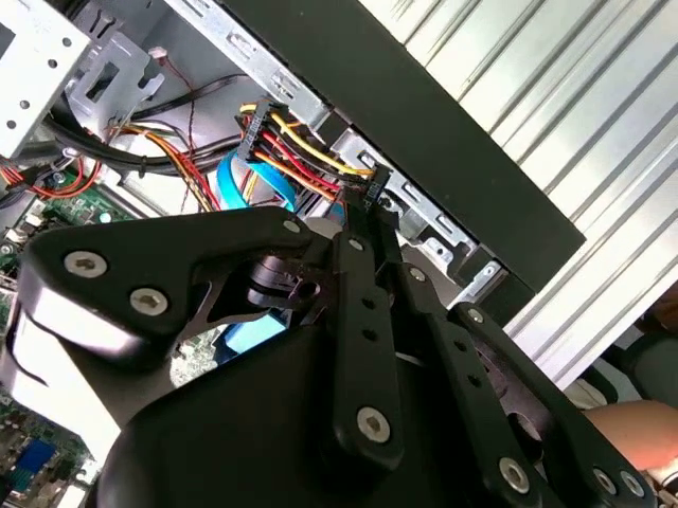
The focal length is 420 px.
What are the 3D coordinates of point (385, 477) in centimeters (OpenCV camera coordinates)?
(0.7, 3.3, 6.1)

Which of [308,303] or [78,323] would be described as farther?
[308,303]

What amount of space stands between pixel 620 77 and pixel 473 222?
0.281m

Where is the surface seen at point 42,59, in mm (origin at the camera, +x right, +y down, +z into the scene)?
(-116, -76, 163)

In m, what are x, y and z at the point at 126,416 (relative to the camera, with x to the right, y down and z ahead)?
(-0.031, 0.025, 0.062)

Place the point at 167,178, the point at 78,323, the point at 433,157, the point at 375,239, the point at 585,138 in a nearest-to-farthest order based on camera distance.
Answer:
the point at 78,323 < the point at 375,239 < the point at 433,157 < the point at 167,178 < the point at 585,138

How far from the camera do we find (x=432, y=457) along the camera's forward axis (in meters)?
0.072

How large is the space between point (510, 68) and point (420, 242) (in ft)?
0.738

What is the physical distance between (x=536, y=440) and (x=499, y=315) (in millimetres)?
112

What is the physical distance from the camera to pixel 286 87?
170mm

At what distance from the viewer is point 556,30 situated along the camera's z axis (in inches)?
13.32

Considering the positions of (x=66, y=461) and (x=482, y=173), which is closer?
(x=482, y=173)

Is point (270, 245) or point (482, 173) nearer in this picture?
point (270, 245)

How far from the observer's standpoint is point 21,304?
0.222 ft

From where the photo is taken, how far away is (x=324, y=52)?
16.3cm

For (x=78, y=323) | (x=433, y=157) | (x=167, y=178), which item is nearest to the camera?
(x=78, y=323)

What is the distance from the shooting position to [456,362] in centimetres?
8.7

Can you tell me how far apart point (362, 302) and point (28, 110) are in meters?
0.165

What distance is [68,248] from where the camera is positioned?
7.0 centimetres

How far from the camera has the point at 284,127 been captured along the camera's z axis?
0.152 m

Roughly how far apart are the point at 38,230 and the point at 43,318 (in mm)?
303

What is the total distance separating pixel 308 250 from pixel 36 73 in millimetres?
139

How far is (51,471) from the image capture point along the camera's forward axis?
0.375 meters
